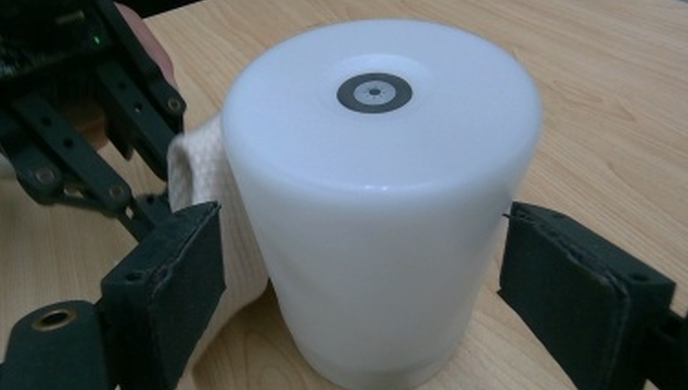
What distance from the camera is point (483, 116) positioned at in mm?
102

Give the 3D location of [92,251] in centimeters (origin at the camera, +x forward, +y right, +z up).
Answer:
(22.4, -14.6, -3.3)

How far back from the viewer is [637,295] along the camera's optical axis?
0.206ft

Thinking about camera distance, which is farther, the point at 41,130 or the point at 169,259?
the point at 41,130

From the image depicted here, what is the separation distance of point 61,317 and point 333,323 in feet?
0.27

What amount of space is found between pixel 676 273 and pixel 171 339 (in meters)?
0.23

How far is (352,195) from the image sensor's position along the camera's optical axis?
0.09 metres

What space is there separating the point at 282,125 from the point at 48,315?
63 millimetres

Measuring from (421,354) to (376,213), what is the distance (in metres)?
0.08

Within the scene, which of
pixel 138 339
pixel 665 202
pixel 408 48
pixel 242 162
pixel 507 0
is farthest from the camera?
pixel 507 0

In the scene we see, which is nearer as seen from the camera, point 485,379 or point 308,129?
point 308,129

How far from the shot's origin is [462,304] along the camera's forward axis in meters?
0.12

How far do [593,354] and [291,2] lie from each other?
17.90 inches

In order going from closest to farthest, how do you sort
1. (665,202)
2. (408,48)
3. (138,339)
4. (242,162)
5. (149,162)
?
(138,339) → (242,162) → (408,48) → (149,162) → (665,202)

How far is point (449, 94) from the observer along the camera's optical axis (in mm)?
108

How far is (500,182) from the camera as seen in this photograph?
95 mm

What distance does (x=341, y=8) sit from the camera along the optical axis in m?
0.42

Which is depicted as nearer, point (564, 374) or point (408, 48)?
point (408, 48)

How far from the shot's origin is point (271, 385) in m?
0.17

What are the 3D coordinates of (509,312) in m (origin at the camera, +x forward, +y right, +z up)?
(0.186, 0.076, -0.054)

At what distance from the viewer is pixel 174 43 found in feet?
1.30

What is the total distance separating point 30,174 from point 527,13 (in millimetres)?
414

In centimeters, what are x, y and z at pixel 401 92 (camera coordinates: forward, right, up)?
(11.0, 1.6, 2.8)
